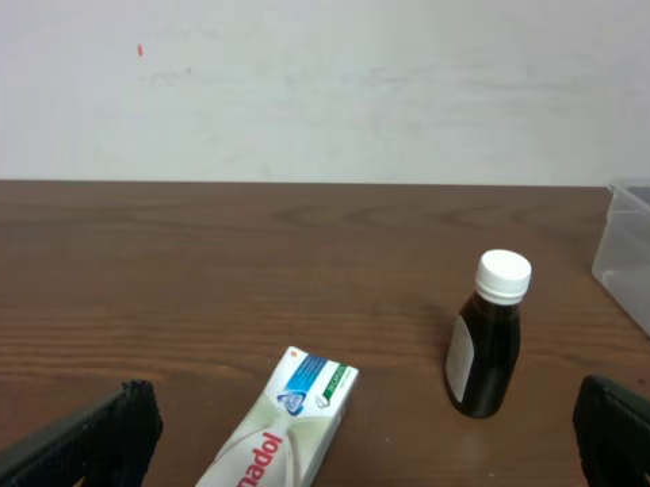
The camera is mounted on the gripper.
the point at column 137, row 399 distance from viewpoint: 9 cm
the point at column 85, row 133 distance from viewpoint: 60 cm
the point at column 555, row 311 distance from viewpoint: 38 cm
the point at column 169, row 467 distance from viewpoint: 27 cm
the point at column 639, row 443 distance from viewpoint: 7 cm
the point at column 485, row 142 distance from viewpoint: 59 cm
